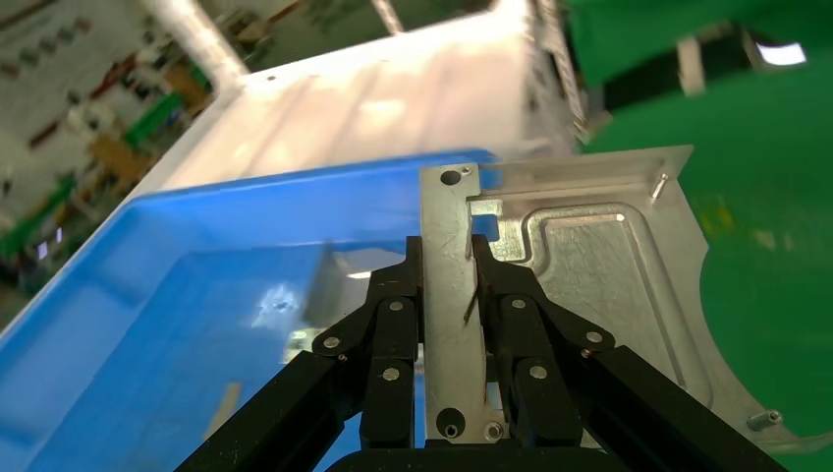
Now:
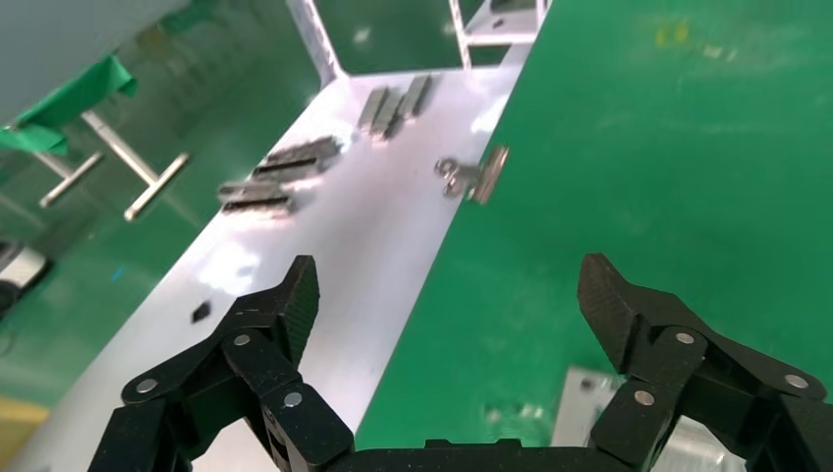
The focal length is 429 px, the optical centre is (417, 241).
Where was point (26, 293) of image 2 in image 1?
out of view
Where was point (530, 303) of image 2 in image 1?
out of view
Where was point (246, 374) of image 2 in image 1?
on the gripper
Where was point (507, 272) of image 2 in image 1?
out of view
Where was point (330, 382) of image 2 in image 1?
out of view
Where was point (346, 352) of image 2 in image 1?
out of view
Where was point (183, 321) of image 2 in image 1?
out of view
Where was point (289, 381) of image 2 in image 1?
on the gripper
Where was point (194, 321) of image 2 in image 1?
out of view
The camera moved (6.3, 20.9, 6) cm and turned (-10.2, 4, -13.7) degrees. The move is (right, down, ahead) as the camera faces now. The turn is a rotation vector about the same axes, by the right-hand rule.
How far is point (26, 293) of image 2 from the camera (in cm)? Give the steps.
In image 1: out of view, so can't triangulate
Depth by eye ≈ 216.9 cm
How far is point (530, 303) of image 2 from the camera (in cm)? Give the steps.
In image 1: out of view, so can't triangulate
Depth by eye ≈ 32.0 cm
